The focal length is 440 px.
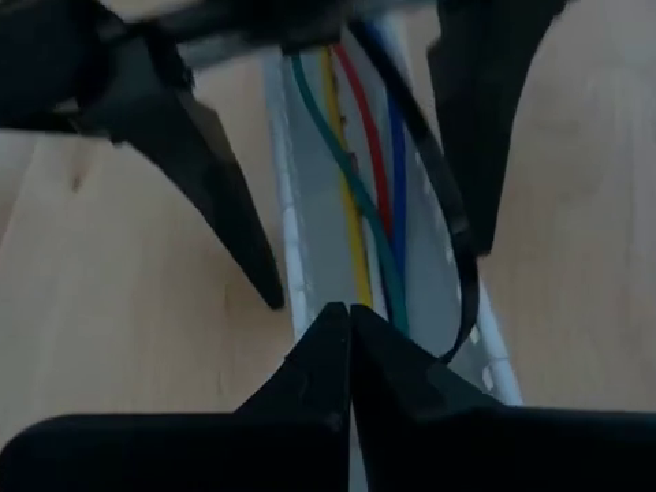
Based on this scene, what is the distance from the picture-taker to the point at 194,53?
13.5cm

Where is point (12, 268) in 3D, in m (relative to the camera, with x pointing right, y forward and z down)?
(-0.161, 0.215, 0.012)

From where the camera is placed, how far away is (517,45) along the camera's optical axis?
137 mm

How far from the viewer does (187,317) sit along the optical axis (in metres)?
0.187

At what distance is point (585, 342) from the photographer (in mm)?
166

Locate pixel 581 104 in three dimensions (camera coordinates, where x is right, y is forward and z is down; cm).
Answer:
(12.0, 21.7, -6.7)

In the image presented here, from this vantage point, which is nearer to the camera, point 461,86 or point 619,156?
point 461,86

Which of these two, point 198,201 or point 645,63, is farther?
point 645,63

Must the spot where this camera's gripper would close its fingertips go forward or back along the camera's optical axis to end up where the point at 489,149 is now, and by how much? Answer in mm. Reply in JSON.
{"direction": "forward", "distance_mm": 37}

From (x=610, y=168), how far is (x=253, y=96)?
6.94 inches

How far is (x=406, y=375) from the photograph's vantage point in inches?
2.74

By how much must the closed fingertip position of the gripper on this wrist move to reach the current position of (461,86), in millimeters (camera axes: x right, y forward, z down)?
(39, 35, -70)

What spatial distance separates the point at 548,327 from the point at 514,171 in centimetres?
7.3

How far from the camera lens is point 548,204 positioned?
0.196 m

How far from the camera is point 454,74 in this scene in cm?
14.6

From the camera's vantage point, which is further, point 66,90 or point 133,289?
point 133,289

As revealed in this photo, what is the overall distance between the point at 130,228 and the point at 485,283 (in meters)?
0.166

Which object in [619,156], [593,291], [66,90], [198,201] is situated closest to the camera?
[66,90]

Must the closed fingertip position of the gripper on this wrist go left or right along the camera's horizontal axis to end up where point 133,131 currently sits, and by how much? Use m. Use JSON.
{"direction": "left", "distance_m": 0.060}

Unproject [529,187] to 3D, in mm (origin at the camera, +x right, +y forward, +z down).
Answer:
(88, 201, -26)

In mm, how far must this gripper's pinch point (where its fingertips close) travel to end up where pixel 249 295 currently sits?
88

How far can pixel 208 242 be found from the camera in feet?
0.673

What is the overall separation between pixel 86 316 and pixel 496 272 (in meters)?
0.179

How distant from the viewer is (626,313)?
0.553ft

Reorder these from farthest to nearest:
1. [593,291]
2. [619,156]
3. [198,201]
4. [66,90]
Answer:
1. [619,156]
2. [593,291]
3. [198,201]
4. [66,90]

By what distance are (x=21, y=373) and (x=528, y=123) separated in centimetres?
26.0

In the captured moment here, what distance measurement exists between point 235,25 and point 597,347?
0.164 metres
